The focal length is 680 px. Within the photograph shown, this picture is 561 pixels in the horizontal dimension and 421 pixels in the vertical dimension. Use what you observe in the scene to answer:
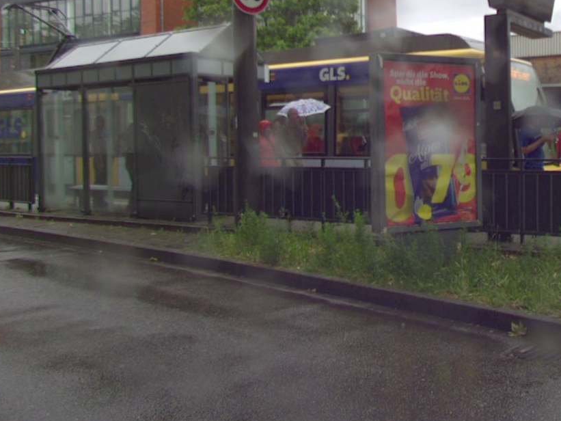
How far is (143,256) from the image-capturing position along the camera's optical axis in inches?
379

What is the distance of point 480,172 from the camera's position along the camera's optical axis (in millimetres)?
7324

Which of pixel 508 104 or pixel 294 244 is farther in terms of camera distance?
pixel 294 244

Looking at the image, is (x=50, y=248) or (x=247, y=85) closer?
(x=50, y=248)

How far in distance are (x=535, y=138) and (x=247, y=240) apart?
3.91 metres

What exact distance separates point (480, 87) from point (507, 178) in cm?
110

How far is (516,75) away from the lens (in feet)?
25.1

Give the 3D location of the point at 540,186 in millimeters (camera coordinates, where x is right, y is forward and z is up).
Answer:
(2931, 7371, 237)

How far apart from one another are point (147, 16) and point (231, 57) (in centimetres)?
2958

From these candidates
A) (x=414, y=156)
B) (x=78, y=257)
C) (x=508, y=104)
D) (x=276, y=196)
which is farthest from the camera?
(x=78, y=257)

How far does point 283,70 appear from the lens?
1299 cm

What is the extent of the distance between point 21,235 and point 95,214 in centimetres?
122

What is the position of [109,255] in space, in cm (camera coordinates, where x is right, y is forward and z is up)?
(-233, 1021, -59)

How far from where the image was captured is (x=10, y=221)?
45.0 ft

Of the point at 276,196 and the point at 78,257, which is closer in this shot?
the point at 276,196

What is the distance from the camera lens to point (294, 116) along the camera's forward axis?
37.0 ft

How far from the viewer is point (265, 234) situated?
8.62 meters

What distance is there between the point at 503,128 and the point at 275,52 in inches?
262

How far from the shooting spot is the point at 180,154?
11.0 metres

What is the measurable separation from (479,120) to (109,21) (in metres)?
37.6

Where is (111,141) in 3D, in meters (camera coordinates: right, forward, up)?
(-2.80, 12.14, 1.16)

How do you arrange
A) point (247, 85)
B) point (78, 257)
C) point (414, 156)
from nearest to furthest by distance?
point (414, 156), point (78, 257), point (247, 85)

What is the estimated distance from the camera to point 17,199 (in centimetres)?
1419
